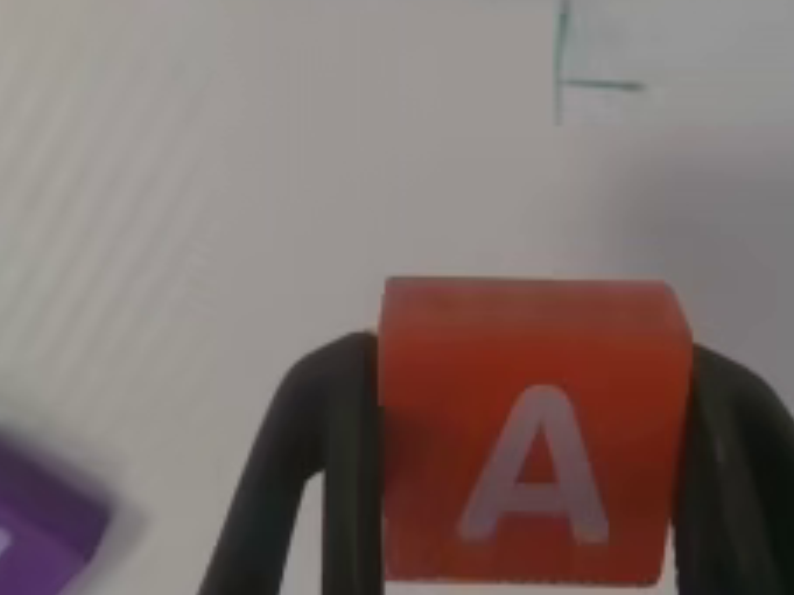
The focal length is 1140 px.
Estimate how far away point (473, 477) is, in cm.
11.5
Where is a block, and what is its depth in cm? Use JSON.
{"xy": [529, 442], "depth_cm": 11.3}
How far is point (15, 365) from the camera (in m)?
0.20
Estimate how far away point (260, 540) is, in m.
0.10
